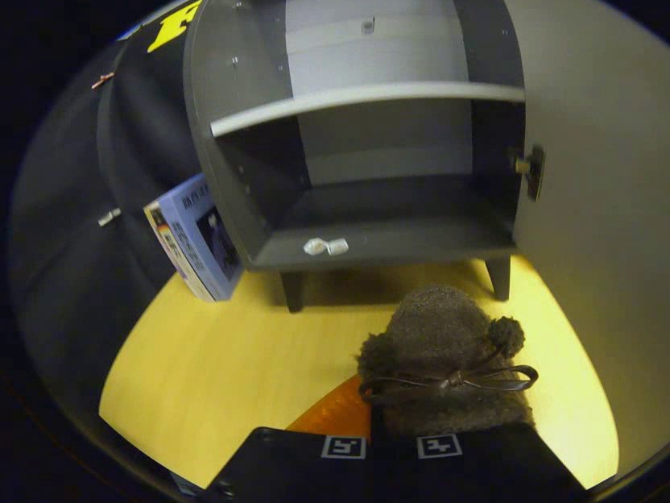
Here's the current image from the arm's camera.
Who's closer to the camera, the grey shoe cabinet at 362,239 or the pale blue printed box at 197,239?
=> The grey shoe cabinet.
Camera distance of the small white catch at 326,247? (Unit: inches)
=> 13.7 inches.
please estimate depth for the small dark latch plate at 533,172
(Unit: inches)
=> 8.0 inches.
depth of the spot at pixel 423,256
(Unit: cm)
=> 30.0 centimetres.
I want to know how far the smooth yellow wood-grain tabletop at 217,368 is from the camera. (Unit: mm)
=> 356 millimetres.
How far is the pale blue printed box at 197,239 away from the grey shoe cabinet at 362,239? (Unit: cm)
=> 29.5 centimetres.
